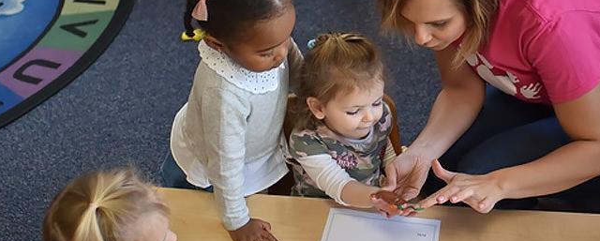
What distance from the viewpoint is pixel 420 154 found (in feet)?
4.25

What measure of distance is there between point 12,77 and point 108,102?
347 mm

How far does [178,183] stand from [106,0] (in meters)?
1.40

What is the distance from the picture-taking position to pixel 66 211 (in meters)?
0.89

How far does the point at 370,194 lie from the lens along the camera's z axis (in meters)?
1.10

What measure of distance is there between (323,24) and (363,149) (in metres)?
1.19

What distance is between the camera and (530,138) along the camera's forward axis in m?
1.31

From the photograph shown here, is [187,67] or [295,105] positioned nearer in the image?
[295,105]

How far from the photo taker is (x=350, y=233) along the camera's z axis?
3.55 feet

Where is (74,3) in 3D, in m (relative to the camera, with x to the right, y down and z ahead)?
(-0.78, -0.41, 2.58)

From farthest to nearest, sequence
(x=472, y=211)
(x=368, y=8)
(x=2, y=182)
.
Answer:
(x=368, y=8)
(x=2, y=182)
(x=472, y=211)

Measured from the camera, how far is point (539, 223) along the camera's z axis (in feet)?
3.45

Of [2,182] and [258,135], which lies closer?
[258,135]

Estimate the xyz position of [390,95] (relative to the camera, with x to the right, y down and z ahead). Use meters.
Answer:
(0.25, -0.07, 2.03)

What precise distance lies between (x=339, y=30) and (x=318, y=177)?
1217 mm

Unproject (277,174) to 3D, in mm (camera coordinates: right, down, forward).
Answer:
(-40, 95, 1277)

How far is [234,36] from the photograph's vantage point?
3.43ft

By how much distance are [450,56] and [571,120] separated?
10.3 inches

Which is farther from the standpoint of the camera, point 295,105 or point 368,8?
point 368,8

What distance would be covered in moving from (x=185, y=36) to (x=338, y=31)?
1.21 m

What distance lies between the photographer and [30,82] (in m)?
2.25

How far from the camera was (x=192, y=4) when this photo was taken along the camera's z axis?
3.52 ft

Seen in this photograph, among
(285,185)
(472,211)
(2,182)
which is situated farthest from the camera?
(2,182)
